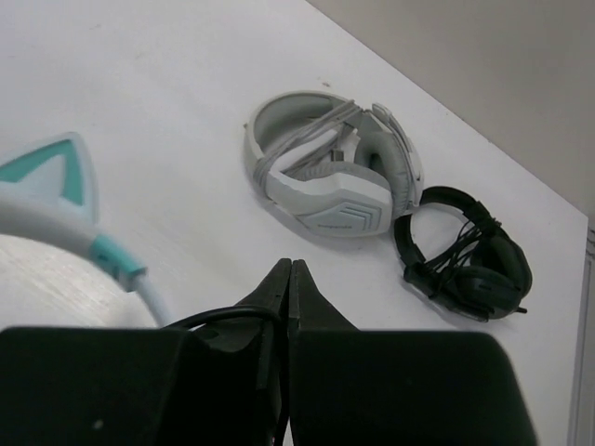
Looking through the camera, point (389, 46) is about 62.1 centimeters away.
In camera coordinates, point (575, 145) has a depth of 58.4 centimeters.
Looking through the camera, point (75, 285) is about 33.6 centimeters away.
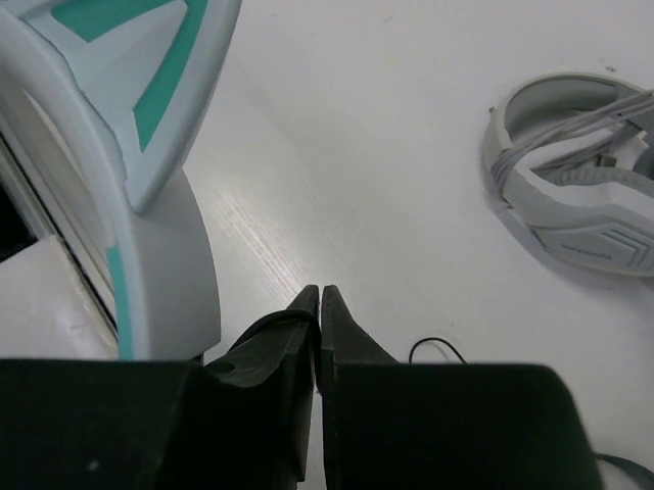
Looking through the camera, point (232, 237) is about 37.0 centimeters away.
In camera coordinates, point (279, 373) has a depth of 7.1 centimeters.
Looking through the camera, point (310, 118) is about 41.6 centimeters away.
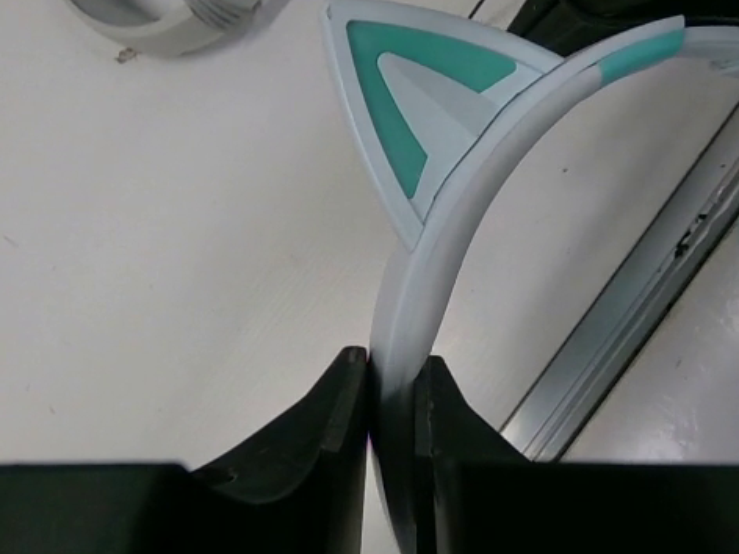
Looking through the camera, point (672, 285) is about 38.5 centimeters away.
In camera coordinates, point (147, 438) has a depth of 45.3 centimeters.
Looking through the camera, point (547, 294) is about 40.3 centimeters away.
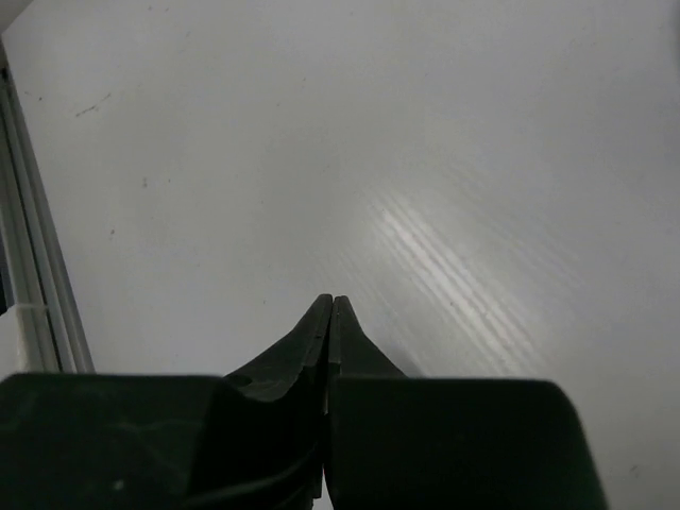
Looking through the camera, point (120, 238) is about 28.1 centimeters away.
In camera coordinates, point (363, 162) has a depth of 22.2 centimeters.
Looking through the camera, point (387, 56) is about 24.0 centimeters away.
